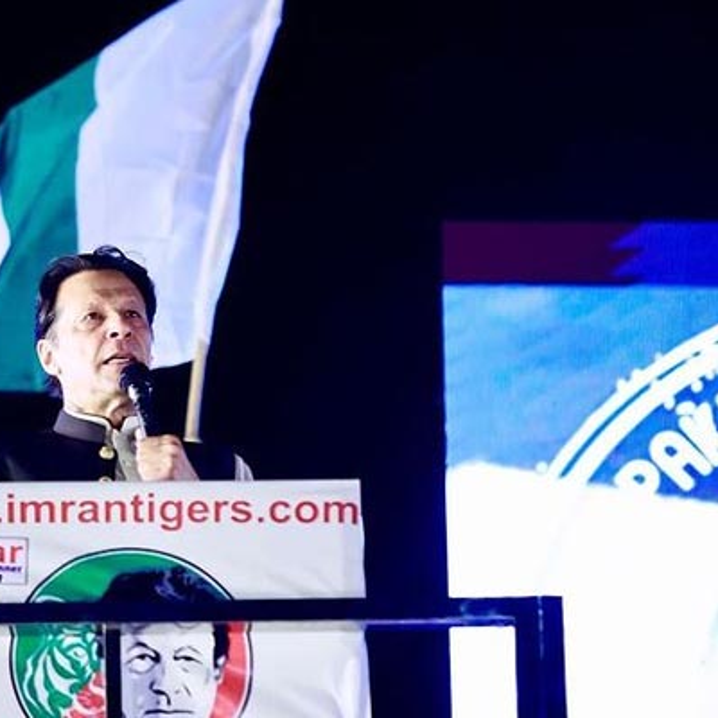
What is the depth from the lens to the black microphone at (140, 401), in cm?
740.6
